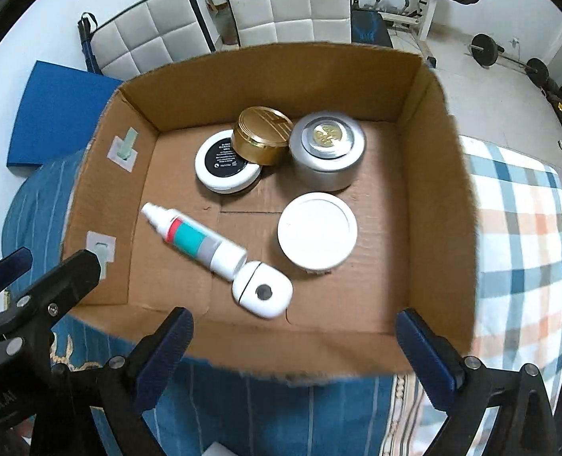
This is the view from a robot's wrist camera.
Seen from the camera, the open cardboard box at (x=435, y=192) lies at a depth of 7 inches.
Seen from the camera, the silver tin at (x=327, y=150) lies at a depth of 8 inches.
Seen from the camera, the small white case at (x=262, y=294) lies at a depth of 9 inches.
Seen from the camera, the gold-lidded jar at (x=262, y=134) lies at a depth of 9 inches.
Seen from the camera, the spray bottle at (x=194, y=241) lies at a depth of 9 inches.
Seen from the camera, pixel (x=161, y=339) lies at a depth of 3 inches.
